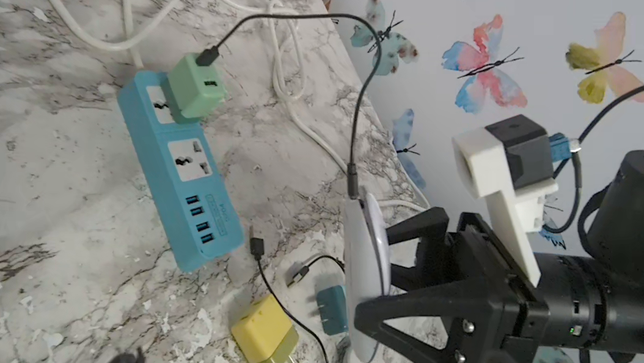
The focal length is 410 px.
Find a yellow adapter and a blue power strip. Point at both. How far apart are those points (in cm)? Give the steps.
Yellow adapter: pixel (264, 333), depth ≈ 33.1 cm
Blue power strip: pixel (203, 228), depth ≈ 32.9 cm
Difference in the image plane ≈ 9.3 cm
Depth difference = 33.1 - 32.9 = 0.2 cm
Total distance = sqrt(difference in the image plane^2 + depth difference^2) = sqrt(9.3^2 + 0.2^2) = 9.3 cm
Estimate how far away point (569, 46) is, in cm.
62.6
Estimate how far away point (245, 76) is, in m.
0.51
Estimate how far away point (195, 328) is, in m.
0.32
